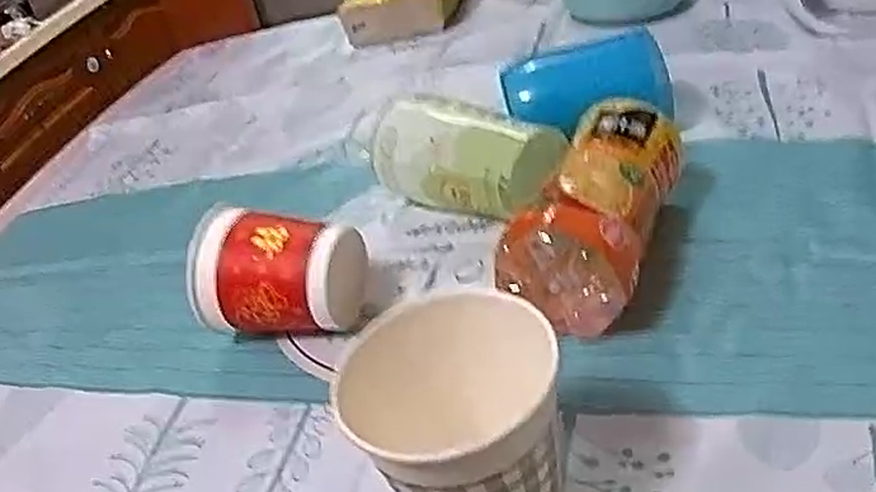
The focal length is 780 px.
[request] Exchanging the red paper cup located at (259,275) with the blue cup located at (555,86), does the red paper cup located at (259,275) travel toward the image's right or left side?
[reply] right
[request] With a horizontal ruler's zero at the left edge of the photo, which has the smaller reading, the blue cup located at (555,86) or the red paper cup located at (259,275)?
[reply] the red paper cup
